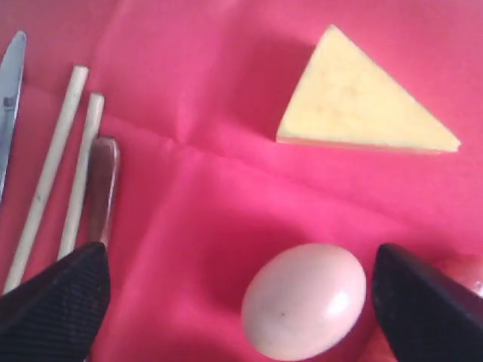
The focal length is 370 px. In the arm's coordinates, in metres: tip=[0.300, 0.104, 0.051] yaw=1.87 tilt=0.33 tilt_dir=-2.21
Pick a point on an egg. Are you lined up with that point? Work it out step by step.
Egg: at (304, 298)
Where the gripper would land: (266, 223)
Error right in the picture ≈ 0.019 m
Error up in the picture ≈ -0.019 m
Picture right, in the arm's axes = (cos(yaw), sin(yaw)) = (cos(1.87), sin(1.87)) = (-0.295, 0.956)
Picture up, in the arm's axes = (-sin(yaw), cos(yaw)) = (-0.956, -0.295)
Move = error right × picture right + error up × picture up = 0.019 × (-0.295, 0.956) + (-0.019) × (-0.956, -0.295) = (0.013, 0.024) m
Goal = tip + move = (0.300, 0.104) + (0.013, 0.024) = (0.313, 0.128) m
Length of the move = √(0.013² + 0.024²) = 0.027 m
Lined up (within 0.02 m)? 0.027 ≥ 0.02, so no
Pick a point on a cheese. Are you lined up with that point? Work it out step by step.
Cheese: at (362, 102)
Where the gripper would land: (266, 223)
Error right in the picture ≈ 0.039 m
Error up in the picture ≈ 0.057 m
Picture right, in the arm's axes = (cos(yaw), sin(yaw)) = (cos(1.87), sin(1.87)) = (-0.295, 0.956)
Picture up, in the arm's axes = (-sin(yaw), cos(yaw)) = (-0.956, -0.295)
Move = error right × picture right + error up × picture up = 0.039 × (-0.295, 0.956) + 0.057 × (-0.956, -0.295) = (-0.066, 0.020) m
Goal = tip + move = (0.300, 0.104) + (-0.066, 0.020) = (0.234, 0.124) m
Length of the move = √((-0.066)² + 0.020²) = 0.069 m
Lined up (within 0.02 m)? 0.069 ≥ 0.02, so no
